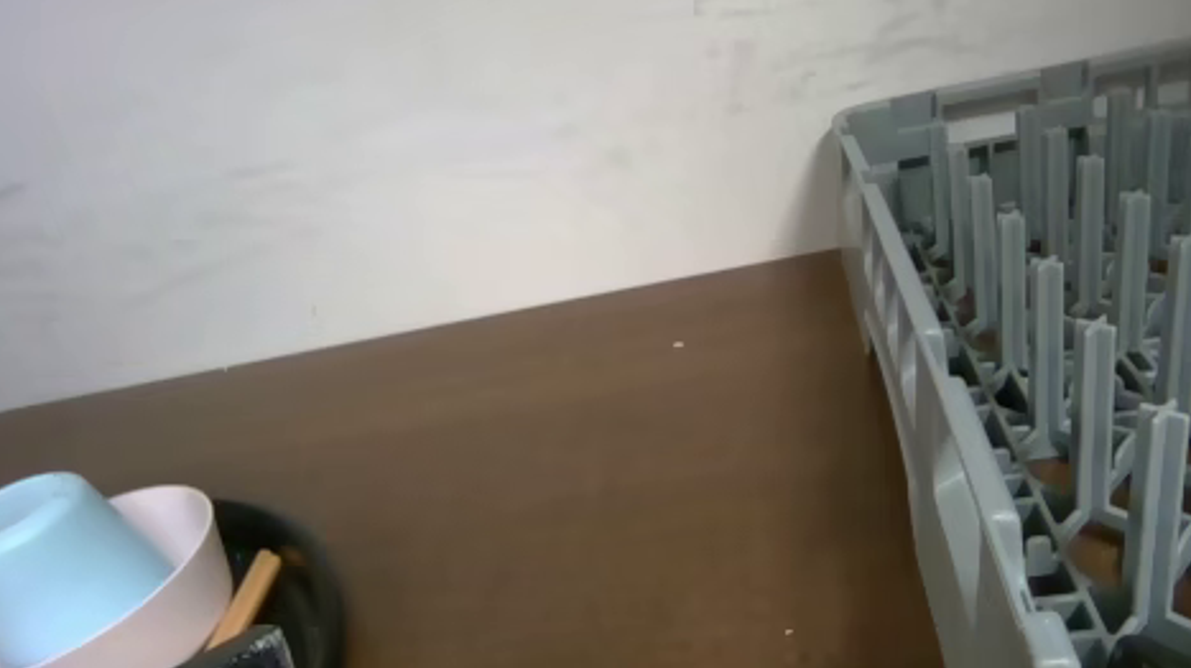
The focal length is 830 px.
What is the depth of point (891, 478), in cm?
37.8
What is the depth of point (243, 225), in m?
0.614
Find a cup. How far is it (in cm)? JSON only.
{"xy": [49, 564], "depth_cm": 32.1}
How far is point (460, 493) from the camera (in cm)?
44.2
